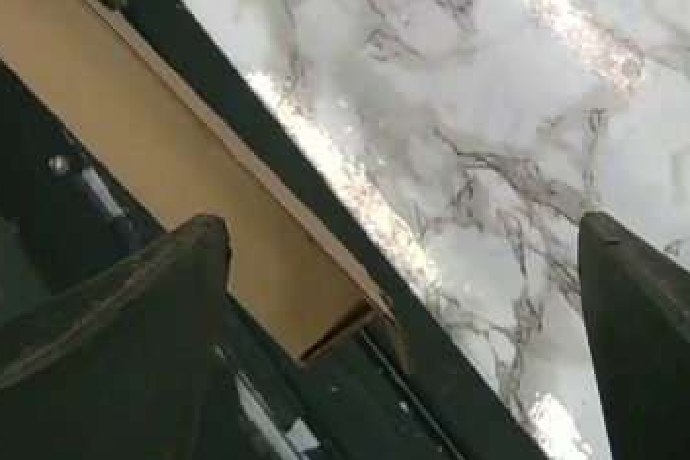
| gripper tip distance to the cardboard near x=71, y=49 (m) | 0.092 |
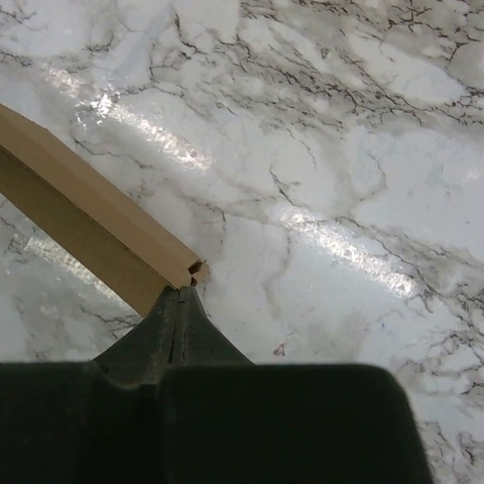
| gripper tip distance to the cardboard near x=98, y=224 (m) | 0.043 |
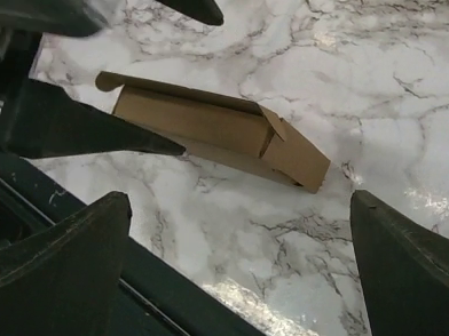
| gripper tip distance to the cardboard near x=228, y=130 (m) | 0.114 |
